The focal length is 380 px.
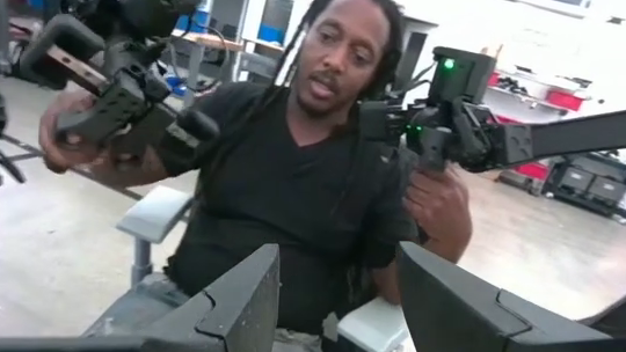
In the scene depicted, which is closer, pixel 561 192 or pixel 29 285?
pixel 29 285

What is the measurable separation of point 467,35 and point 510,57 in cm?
55.8

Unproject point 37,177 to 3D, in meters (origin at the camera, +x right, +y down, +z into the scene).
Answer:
(-1.689, 0.011, 2.227)

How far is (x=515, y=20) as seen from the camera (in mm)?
4417

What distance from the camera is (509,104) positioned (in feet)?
14.925

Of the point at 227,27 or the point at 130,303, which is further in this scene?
the point at 227,27

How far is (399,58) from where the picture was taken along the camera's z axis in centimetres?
70.9

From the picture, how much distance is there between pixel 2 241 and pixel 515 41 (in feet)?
16.565

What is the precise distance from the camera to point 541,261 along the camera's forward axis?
3121 mm

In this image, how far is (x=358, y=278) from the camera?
819 mm

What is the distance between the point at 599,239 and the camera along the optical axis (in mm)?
4176

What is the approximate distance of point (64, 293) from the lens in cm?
146.5

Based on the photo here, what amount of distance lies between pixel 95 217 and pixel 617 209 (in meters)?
5.573

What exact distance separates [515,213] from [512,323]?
4699mm

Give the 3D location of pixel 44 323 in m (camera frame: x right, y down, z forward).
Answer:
(-0.981, 0.540, 1.308)

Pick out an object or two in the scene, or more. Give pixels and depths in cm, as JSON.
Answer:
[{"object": "person", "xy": [310, 175], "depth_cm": 72.9}]

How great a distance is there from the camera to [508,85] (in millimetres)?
4525

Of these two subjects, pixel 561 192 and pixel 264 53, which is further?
pixel 561 192
